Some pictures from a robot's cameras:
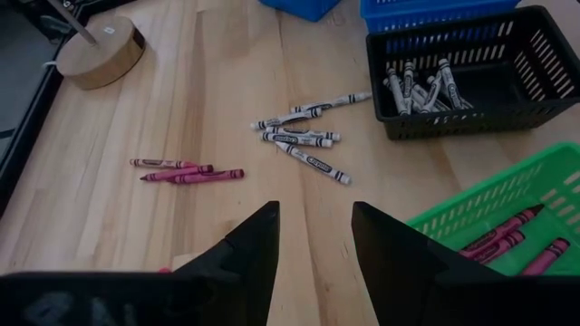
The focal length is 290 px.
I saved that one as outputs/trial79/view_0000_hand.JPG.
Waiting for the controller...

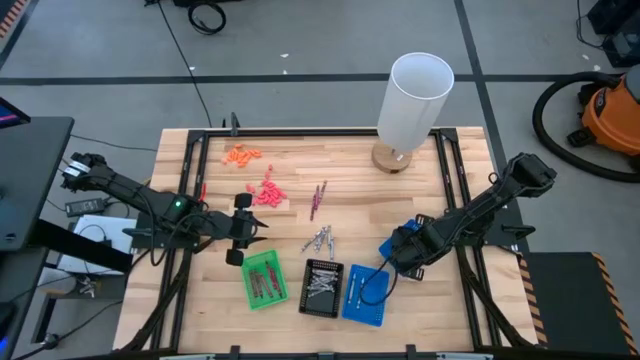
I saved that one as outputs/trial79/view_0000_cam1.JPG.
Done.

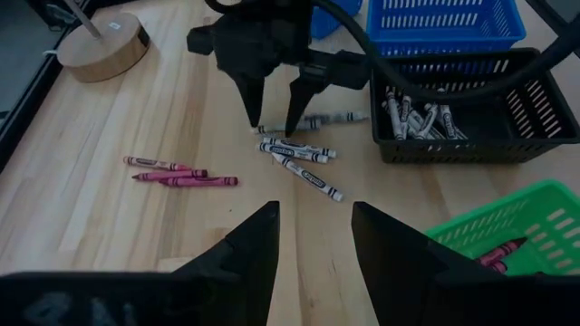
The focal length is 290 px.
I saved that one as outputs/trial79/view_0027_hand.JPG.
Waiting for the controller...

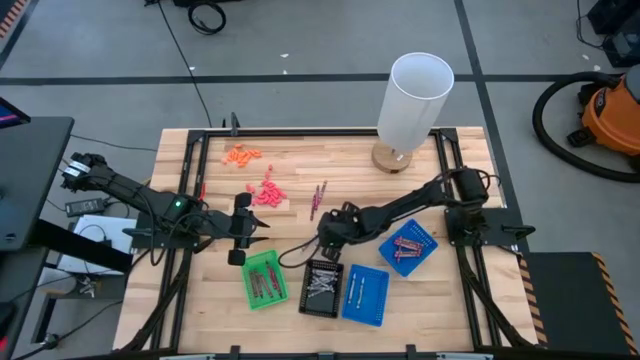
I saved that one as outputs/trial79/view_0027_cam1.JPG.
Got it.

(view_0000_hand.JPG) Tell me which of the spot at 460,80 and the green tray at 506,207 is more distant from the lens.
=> That's the spot at 460,80.
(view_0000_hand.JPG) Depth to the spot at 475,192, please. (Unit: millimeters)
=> About 194 millimeters from the camera.
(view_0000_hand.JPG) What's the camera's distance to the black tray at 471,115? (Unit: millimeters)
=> It's about 236 millimeters away.
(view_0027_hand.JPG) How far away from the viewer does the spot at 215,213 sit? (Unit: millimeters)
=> 296 millimeters, roughly.
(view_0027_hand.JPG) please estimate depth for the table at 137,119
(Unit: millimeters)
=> Estimated at 394 millimeters.
